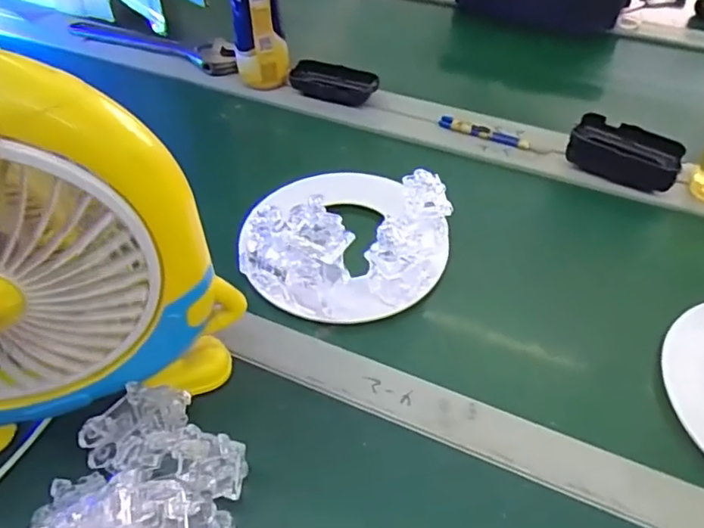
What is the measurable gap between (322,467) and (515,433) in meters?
0.14

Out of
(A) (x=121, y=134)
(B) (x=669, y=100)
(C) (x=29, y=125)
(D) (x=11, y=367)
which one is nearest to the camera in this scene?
(C) (x=29, y=125)

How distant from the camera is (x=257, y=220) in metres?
0.45

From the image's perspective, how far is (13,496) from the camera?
1.261 ft

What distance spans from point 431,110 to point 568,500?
0.46m

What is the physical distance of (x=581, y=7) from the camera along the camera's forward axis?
0.83m

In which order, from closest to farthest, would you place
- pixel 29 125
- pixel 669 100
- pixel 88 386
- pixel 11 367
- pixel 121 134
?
pixel 29 125
pixel 121 134
pixel 11 367
pixel 88 386
pixel 669 100

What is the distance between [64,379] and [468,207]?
1.363ft

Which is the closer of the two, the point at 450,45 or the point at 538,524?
the point at 538,524

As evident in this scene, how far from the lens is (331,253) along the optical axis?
421 millimetres

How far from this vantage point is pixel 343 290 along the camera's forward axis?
46.8 cm

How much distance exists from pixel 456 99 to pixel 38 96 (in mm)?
774

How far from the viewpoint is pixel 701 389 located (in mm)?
426

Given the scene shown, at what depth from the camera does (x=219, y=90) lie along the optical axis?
27.96 inches

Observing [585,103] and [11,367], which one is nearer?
[11,367]

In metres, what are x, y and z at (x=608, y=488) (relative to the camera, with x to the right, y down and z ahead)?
(0.173, 0.152, 0.383)

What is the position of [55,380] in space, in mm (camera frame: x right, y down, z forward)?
(-188, 74, 360)

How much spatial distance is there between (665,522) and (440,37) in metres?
0.77

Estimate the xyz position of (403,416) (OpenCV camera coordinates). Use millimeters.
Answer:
(38, 111, 413)

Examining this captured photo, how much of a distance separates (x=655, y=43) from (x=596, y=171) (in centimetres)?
36.8

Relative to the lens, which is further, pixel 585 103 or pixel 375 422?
pixel 585 103

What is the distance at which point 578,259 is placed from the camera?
59.5 centimetres

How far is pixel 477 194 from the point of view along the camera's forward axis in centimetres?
61.1
